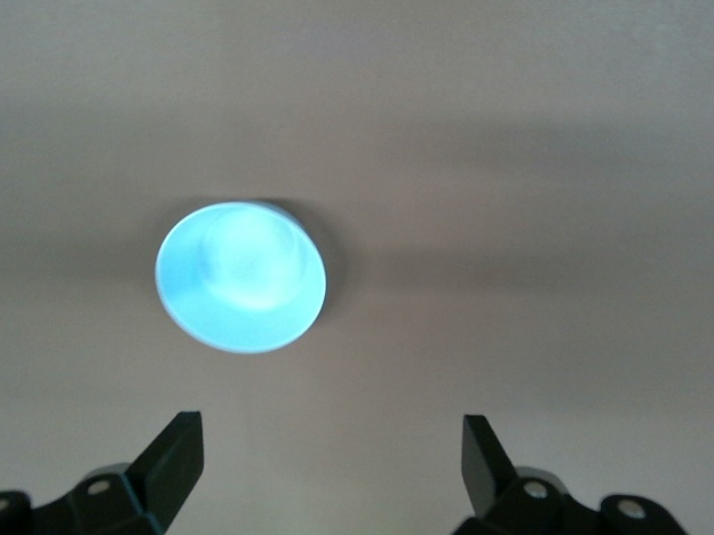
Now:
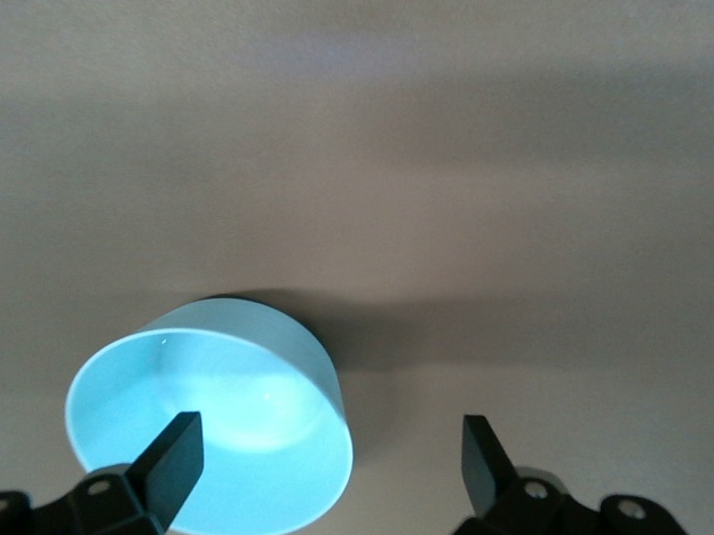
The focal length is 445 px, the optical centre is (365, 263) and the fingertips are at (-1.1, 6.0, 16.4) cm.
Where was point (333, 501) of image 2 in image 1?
[309, 325]
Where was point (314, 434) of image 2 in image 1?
[299, 293]
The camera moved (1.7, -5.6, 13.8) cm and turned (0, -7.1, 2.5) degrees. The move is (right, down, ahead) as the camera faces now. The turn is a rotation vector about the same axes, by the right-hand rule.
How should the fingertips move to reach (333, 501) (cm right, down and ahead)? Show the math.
Same point in image 1: (309, 325)
Lens distortion: small
With the camera's turn undone = (309, 325) rotated by (0, 7.1, -2.5) degrees = (367, 326)
Parallax in y = 326 - 501 = -175 px
Pixels from centre = 326 - 263 = 63 px
Depth = (focal length * move down - pixels from centre * move ahead) / parallax = (445 * (-5.6) - 63 * 13.8) / (-175) = (-2492 - 869.4) / (-175) = -3361.4 / (-175) = 19.2 cm
Right of the camera = (x - centre x) * depth / focal length = (333 - 365) * 19.2 / 445 = -1.4 cm
Down from the camera = (y - centre y) * depth / focal length = (501 - 263) * 19.2 / 445 = 10.3 cm
From the fingertips = (right, down, depth) - fingertips = (-1.4, 10.3, 19.2) - (-1.1, 6.0, 16.4) = (-0.3, 4.3, 2.8) cm
Between the fingers? no
